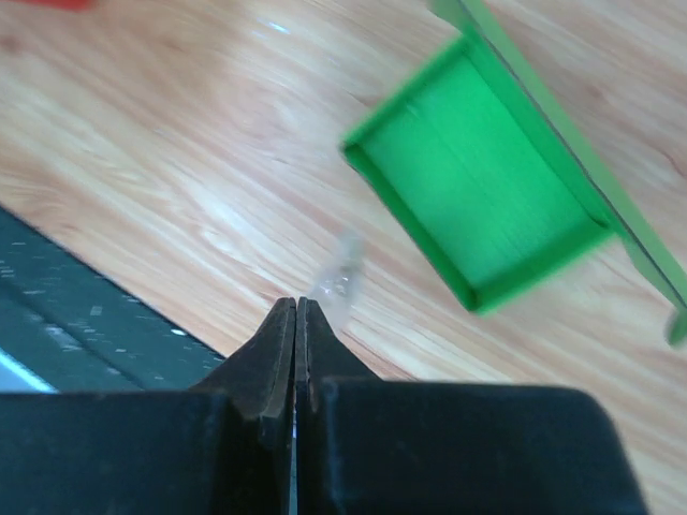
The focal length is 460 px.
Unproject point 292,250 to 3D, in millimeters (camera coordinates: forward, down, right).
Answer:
(300, -5, -34)

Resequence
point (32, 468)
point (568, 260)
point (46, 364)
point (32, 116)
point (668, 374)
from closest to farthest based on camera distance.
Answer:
1. point (32, 468)
2. point (568, 260)
3. point (668, 374)
4. point (32, 116)
5. point (46, 364)

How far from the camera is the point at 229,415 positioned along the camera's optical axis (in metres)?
0.038

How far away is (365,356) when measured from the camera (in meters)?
0.310

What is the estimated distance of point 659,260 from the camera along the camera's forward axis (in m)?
0.161

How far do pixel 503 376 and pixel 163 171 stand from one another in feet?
0.846

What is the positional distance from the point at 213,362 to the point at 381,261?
0.146m

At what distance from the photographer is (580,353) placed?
0.938ft

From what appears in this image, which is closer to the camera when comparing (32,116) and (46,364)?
(32,116)

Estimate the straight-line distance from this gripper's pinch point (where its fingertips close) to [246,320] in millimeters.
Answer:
180

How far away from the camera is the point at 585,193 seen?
0.251 metres

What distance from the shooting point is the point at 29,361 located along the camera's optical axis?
356 millimetres

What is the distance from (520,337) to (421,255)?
77 mm

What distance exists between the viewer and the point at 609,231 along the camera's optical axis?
9.68 inches

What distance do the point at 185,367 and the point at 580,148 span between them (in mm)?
289

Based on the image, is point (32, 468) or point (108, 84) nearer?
point (32, 468)

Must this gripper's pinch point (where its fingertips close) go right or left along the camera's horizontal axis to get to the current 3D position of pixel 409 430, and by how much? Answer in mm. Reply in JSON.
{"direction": "right", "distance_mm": 26}

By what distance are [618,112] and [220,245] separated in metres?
0.242

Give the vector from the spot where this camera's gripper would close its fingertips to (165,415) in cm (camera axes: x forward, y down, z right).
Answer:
(-11.6, -0.6, 0.9)

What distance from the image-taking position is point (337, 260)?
0.974 ft

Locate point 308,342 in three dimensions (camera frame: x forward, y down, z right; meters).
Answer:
(0.102, 0.019, -0.008)

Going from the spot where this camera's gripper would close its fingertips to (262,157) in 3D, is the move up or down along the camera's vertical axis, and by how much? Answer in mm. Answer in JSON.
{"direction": "up", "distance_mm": 81}

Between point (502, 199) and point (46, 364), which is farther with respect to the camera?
point (46, 364)

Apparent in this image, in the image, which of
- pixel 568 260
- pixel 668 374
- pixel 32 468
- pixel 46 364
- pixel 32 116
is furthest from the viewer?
pixel 46 364

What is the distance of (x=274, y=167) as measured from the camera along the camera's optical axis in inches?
11.36

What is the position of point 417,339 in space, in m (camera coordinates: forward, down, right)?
(0.301, 0.052, 0.046)

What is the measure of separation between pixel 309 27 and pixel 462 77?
91mm
